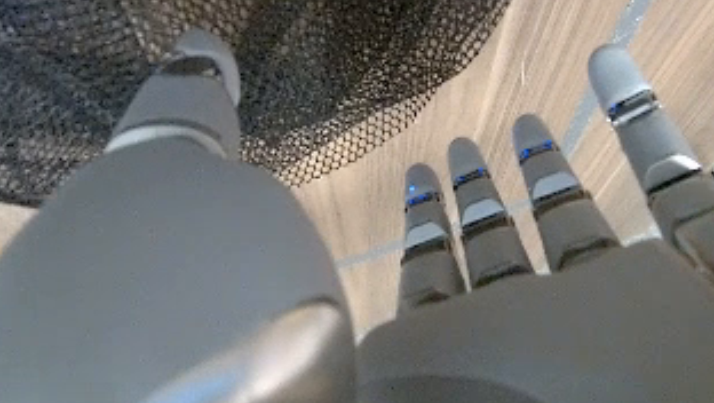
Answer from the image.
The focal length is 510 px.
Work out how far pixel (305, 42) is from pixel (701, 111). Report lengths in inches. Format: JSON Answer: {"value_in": 15.4}
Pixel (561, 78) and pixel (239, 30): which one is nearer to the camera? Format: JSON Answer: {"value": "pixel (239, 30)"}
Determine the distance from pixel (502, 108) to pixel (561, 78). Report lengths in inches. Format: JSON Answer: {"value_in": 1.7}
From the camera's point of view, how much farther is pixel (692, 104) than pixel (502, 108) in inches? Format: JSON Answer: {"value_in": 3.2}
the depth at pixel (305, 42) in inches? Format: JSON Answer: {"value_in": 8.3}
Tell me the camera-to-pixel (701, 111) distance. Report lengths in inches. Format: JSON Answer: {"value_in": 16.8}
